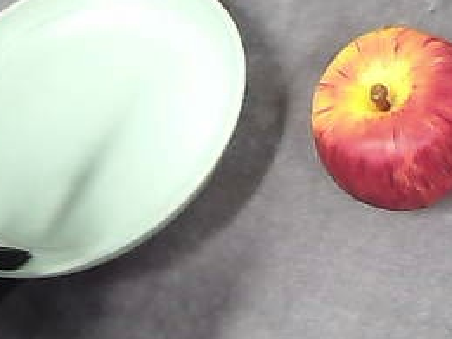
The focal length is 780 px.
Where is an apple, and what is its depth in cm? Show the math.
Position in the image: (399, 115)
Edge pixels: (398, 26), (398, 210)
Apparent span = 210 - 26 = 184 px
Physical span ≈ 7.5 cm
Depth = focal length · physical span / apparent span = 780 · 7.5 / 184 = 31.8 cm
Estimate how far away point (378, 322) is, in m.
0.345
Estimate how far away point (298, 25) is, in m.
0.415
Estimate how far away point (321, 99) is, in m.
0.327
